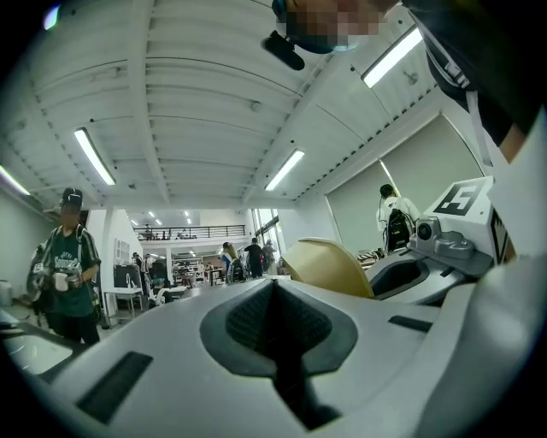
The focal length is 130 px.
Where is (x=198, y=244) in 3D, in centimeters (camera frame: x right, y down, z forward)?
(-219.0, 77.2, 341.8)

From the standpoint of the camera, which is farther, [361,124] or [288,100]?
[361,124]

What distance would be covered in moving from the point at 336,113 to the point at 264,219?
11.713 feet

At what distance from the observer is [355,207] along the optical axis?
301.8 cm

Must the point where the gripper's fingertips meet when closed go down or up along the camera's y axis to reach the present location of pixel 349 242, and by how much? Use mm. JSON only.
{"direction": "down", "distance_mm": 619}

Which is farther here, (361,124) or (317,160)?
(317,160)

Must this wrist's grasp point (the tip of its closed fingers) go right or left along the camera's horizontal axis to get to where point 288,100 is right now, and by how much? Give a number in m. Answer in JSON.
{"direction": "right", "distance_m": 0.211}

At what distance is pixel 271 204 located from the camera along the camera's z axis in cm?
400.6

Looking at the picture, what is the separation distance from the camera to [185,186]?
2589 mm

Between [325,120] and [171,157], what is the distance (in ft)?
9.284

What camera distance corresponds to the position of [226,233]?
150.59 inches

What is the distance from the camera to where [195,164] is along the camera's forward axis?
216.2 centimetres

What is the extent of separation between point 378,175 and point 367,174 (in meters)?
0.257

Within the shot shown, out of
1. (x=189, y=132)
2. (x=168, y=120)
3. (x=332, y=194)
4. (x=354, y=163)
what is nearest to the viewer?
(x=168, y=120)

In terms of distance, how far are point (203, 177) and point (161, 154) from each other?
3.336ft

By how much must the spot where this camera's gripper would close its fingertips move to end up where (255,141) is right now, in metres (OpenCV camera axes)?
(-0.341, -1.459, 2.062)

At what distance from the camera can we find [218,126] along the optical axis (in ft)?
5.420

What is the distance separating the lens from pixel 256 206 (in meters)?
3.785

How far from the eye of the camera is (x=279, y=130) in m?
2.078

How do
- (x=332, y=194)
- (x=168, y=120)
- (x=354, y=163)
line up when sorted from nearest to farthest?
1. (x=168, y=120)
2. (x=354, y=163)
3. (x=332, y=194)

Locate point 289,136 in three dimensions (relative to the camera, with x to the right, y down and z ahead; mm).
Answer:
(282, -1508, 2158)

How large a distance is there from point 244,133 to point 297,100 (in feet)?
3.372

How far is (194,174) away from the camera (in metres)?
2.381

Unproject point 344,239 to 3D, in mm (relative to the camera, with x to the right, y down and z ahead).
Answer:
(1944, 611, 3270)

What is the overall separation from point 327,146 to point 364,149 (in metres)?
0.942

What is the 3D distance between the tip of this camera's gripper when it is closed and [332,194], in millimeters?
3813

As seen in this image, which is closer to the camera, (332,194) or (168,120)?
(168,120)
